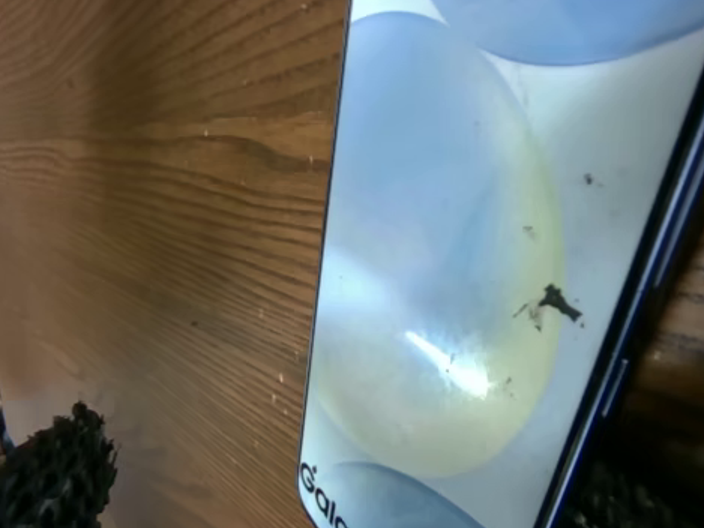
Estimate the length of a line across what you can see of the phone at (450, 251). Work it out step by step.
Real size ≈ 7.3 cm
Opposite edges: (324, 237), (668, 276)
Apparent size = √((668 − 324)² + (276 − 237)²) = 346 px
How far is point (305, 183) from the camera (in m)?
0.138
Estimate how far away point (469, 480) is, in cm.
10.5
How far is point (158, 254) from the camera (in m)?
0.218
